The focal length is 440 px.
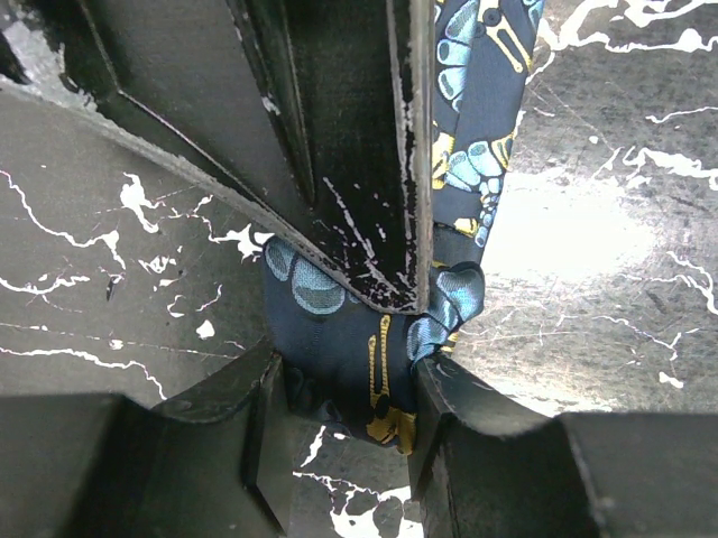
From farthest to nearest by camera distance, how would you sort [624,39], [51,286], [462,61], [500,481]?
[51,286]
[624,39]
[462,61]
[500,481]

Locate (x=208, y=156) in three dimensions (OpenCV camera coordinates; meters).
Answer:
(-0.029, -0.022, 0.082)

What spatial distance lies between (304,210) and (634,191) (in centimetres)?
12.1

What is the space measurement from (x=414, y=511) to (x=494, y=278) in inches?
3.84

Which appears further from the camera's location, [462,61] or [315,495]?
[315,495]

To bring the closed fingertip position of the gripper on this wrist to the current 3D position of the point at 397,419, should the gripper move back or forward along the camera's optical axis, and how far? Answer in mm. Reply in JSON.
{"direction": "back", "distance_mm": 46}

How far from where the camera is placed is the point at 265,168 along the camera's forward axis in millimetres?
82

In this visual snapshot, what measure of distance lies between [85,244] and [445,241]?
0.437ft

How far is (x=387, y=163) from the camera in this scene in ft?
0.244

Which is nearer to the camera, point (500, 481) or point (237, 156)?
point (500, 481)

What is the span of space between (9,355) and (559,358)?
207mm

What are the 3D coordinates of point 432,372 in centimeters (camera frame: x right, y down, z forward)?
(1.6, 2.2, 9.7)

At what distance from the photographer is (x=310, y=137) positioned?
75 millimetres

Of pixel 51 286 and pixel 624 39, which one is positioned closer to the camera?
pixel 624 39

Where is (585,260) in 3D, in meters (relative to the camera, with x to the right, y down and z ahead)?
(0.077, -0.004, 0.150)

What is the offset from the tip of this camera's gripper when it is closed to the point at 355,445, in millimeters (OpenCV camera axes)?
(0, 44, 11)

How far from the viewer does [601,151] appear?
147mm

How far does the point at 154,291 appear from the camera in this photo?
16.2cm

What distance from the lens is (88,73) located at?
0.072 m

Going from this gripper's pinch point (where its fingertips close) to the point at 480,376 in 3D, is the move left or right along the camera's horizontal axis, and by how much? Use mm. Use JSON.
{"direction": "right", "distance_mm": 45}

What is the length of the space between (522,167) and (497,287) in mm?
42

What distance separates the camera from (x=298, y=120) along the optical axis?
0.073 m

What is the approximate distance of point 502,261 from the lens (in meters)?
0.152

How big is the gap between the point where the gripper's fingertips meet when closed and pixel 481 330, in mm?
45

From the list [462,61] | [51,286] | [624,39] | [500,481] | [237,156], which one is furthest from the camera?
[51,286]

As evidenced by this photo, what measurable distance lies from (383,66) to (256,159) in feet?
0.097

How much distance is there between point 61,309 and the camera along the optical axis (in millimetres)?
165
